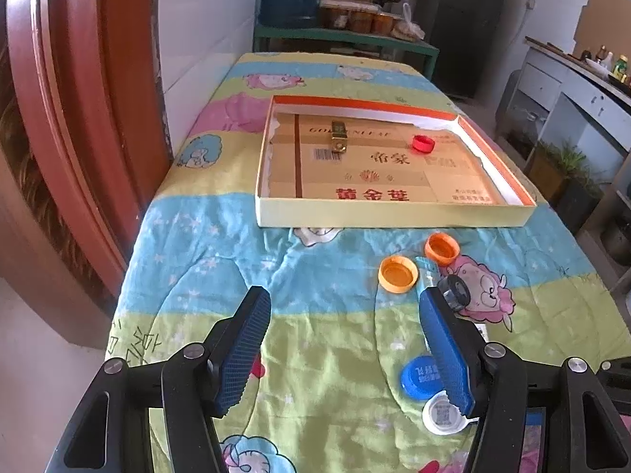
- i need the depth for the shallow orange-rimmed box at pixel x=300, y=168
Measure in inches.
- 12.4 in.
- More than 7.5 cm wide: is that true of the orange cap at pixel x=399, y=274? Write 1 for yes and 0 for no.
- 0
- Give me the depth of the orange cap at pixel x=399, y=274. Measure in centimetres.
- 23.0 cm.
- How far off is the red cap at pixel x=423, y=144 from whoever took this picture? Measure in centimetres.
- 37.2 cm.
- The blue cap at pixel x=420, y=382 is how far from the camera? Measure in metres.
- 0.160 m.
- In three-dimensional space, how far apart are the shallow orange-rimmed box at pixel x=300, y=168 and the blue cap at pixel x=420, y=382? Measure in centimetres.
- 24.0 cm.
